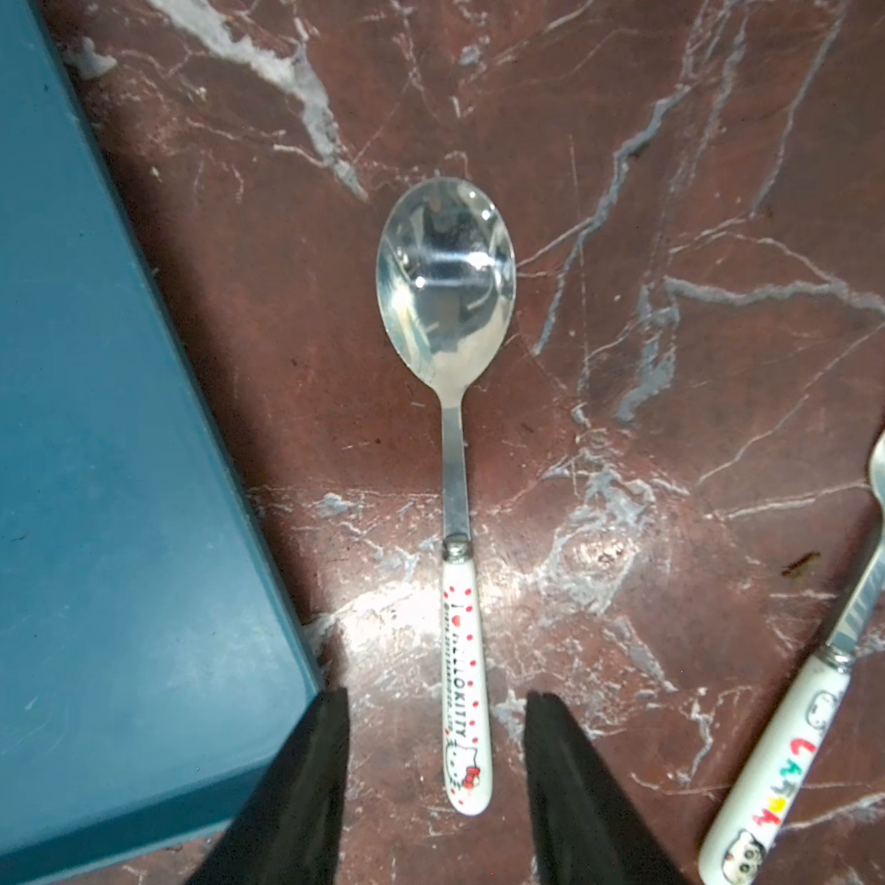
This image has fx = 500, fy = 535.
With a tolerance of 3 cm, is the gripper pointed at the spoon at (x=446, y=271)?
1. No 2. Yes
1. No

